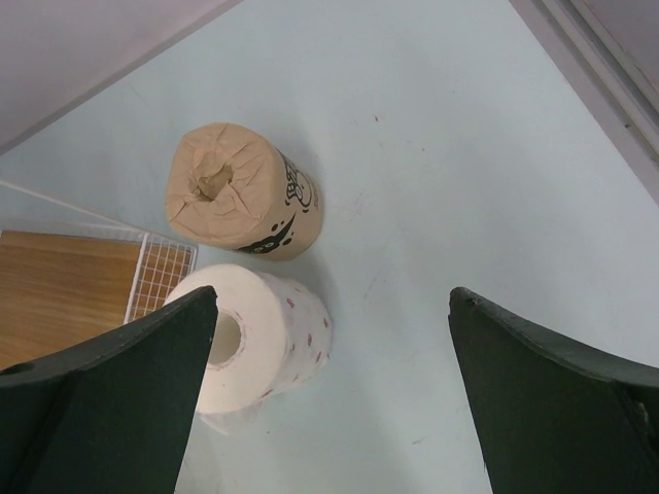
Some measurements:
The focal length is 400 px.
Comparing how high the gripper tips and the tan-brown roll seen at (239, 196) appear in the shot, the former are lower.
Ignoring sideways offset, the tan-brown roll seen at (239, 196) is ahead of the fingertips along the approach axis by 141 millimeters.
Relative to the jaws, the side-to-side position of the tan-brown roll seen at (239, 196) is 70 millimeters left.
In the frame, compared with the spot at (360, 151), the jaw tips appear lower.
